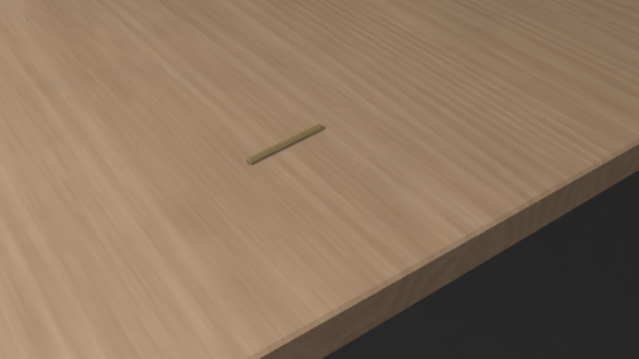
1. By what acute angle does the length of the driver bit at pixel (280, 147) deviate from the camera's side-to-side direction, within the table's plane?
42 deg
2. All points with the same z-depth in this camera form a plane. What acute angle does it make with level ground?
51 deg
